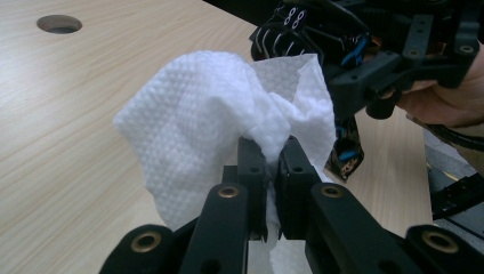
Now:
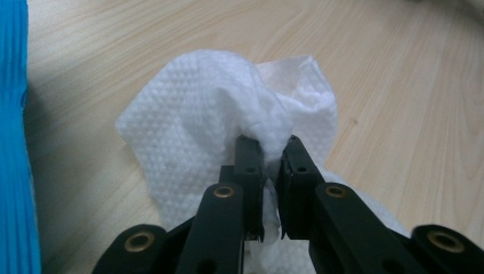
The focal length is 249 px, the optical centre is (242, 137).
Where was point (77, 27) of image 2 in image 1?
out of view
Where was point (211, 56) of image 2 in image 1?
moved
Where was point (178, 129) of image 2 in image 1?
moved
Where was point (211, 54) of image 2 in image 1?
moved
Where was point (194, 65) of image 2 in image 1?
moved
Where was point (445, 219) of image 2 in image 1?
out of view
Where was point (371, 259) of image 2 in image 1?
on the gripper
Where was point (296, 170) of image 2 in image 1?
on the gripper
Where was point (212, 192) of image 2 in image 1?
on the gripper
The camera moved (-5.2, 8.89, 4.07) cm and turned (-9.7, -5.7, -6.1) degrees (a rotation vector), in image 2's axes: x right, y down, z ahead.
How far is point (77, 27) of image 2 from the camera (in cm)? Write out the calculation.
Match in image 1: out of view, so can't triangulate
Depth ≈ 14.5 cm
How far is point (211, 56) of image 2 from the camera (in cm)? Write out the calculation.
Match in image 1: it moved, so can't triangulate
Depth ≈ 9.5 cm
